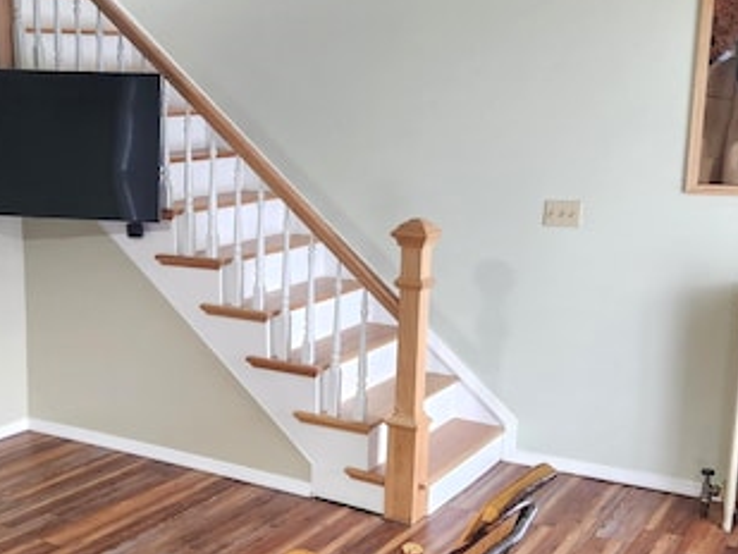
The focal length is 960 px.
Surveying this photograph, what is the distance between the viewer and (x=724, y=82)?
391cm

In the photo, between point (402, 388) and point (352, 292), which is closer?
point (402, 388)

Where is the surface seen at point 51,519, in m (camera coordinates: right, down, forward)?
(-1.26, 0.96, 3.69)

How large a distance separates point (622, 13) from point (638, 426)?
68.4 inches

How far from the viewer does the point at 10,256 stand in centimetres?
458

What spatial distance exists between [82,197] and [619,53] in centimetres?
229

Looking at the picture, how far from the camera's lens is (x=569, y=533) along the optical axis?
12.4 feet

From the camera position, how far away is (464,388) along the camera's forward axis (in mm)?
4589

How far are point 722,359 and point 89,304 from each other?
2.80 meters

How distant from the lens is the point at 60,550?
3421 millimetres

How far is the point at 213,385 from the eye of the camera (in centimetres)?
423

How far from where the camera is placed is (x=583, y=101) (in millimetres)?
4193

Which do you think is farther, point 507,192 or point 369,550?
point 507,192

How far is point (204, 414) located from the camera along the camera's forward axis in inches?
168

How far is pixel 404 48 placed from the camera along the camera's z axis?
452 cm

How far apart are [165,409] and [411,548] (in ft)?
9.91

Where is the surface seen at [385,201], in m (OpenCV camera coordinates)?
(0.07, -0.36, 4.67)

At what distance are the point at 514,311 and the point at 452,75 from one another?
1.11m

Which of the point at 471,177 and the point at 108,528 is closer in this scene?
the point at 108,528

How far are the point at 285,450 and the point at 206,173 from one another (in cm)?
142

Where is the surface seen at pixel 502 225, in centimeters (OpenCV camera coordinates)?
(60, -23, 442)
